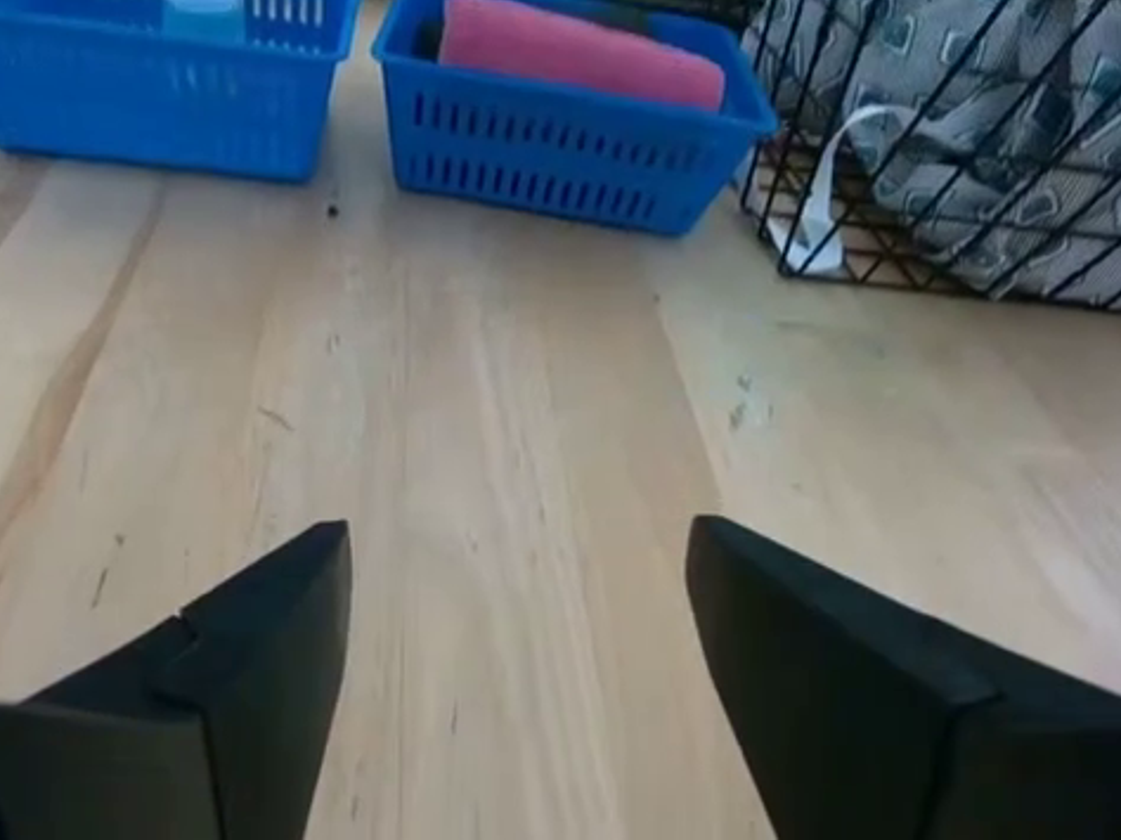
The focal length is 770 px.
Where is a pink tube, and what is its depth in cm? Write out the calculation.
Position in the image: (582, 43)
Endpoints: (445, 25), (722, 78)
Size in pixels = sqrt((722 - 445)**2 + (78 - 25)**2) = 282 px
Actual size ~ 10.4 cm
Distance = focal length * actual size / size in pixels = 770 * 10.4 / 282 = 28.4 cm
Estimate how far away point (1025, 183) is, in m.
0.28
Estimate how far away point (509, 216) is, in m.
0.32
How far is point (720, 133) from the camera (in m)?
0.28
